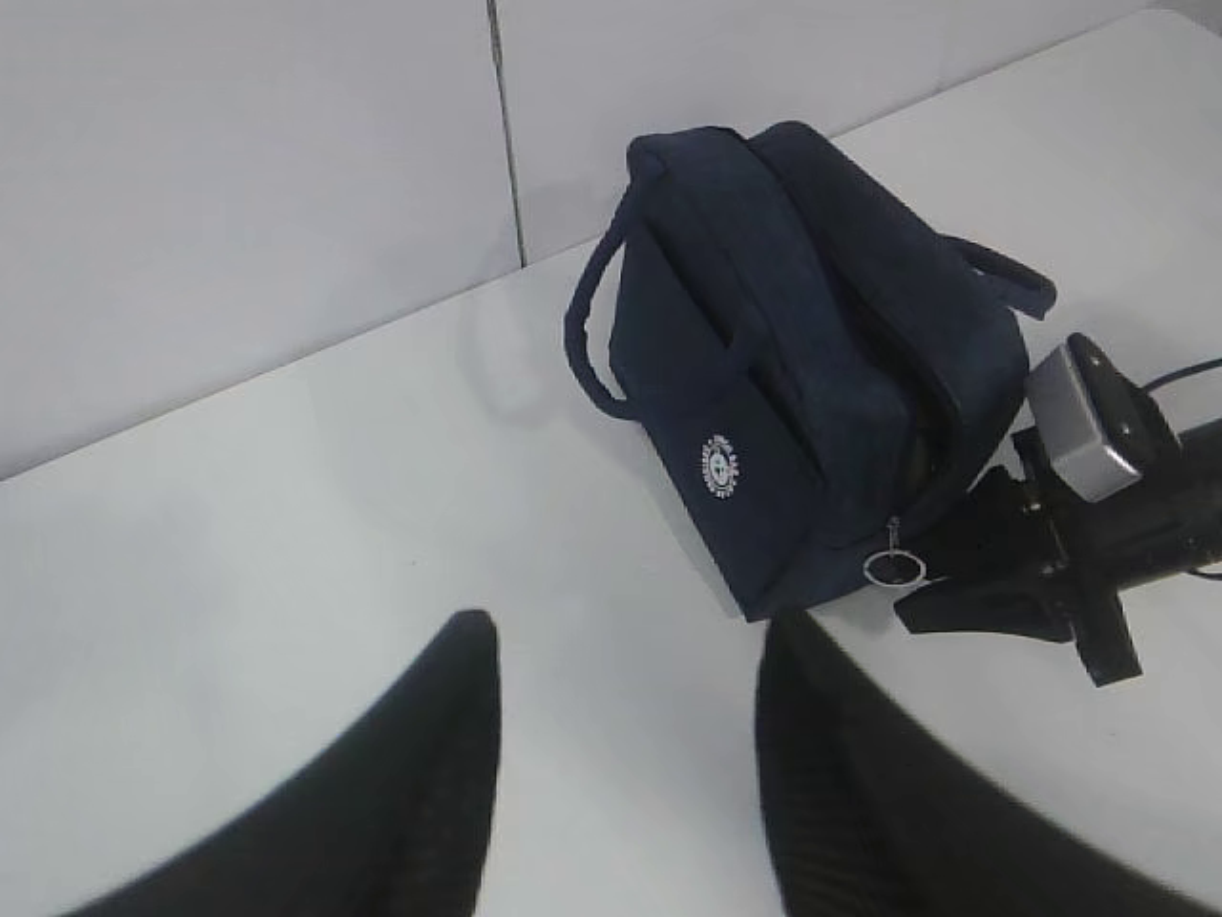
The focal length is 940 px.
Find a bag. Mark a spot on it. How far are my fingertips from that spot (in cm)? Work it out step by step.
Where the fingertips would meet: at (632, 705), depth ≈ 12.0 cm
Bag: at (821, 367), depth ≈ 39.4 cm
Ahead = object depth - fingertip depth = 39.4 - 12.0 = 27.4 cm
Right of the fingertips ≈ 8.6 cm
Down from the fingertips ≈ -6.0 cm
Straight-line distance = √(ahead² + right² + down²) = √(27.4² + 8.6² + (-6.0)²) = 29.3 cm
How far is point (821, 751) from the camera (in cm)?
8.8
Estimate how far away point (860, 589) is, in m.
0.51
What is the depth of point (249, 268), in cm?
54.5
